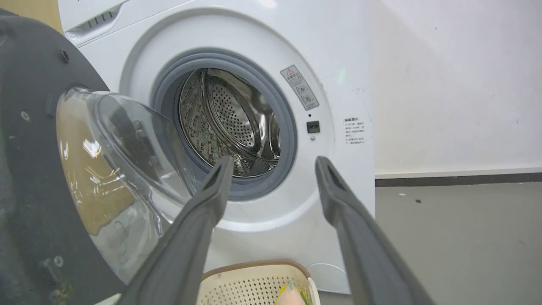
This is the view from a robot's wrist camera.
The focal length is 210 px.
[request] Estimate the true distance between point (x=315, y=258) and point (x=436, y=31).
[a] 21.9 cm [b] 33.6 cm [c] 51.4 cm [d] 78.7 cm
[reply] [d] 78.7 cm
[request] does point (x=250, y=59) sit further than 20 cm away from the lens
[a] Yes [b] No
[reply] [a] Yes
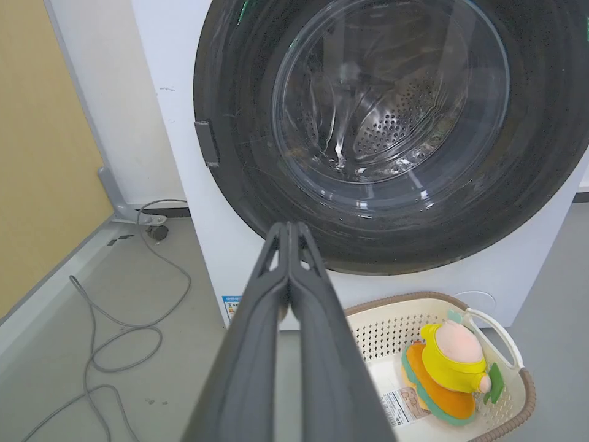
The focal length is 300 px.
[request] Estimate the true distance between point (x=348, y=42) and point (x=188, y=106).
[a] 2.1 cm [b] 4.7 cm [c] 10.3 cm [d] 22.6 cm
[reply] [d] 22.6 cm
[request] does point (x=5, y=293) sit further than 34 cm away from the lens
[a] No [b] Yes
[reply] [b] Yes
